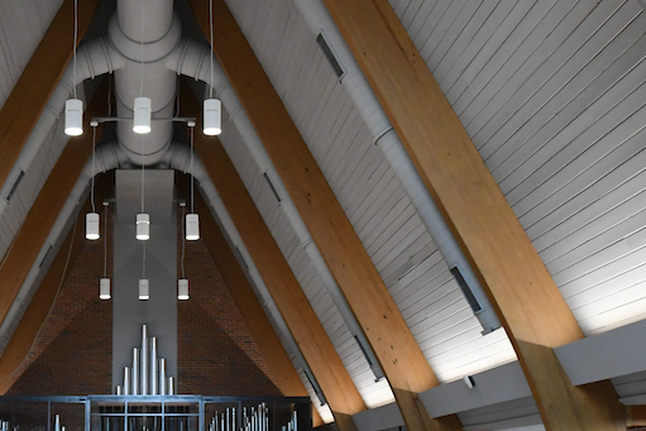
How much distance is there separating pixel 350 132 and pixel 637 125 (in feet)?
13.4

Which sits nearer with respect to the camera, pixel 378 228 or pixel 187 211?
pixel 378 228

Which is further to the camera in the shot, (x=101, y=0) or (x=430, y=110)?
(x=101, y=0)

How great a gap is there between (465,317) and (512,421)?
1523 mm

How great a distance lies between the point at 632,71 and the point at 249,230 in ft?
29.7

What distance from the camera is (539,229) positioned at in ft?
26.5

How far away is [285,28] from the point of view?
34.2 ft

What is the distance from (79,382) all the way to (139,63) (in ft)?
28.2

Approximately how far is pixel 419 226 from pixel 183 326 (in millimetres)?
10035

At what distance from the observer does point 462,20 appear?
767 cm

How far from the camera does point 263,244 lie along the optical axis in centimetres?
1484

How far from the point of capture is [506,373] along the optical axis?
956 cm

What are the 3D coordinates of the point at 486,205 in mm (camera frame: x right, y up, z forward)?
(1237, 64, 8080)

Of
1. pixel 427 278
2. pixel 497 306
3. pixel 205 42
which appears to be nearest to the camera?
pixel 497 306

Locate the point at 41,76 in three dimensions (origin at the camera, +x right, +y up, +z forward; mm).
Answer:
(-3228, 1608, 11187)

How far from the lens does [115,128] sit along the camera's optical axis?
15.4 m

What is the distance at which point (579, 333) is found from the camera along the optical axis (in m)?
8.23

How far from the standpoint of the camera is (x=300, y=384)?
749 inches

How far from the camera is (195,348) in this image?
756 inches

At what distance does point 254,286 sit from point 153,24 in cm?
711

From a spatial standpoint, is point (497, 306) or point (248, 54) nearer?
point (497, 306)

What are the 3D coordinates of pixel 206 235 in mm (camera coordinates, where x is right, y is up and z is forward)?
(-2268, -392, 19253)

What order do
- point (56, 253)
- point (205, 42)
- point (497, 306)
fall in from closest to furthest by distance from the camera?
point (497, 306)
point (205, 42)
point (56, 253)
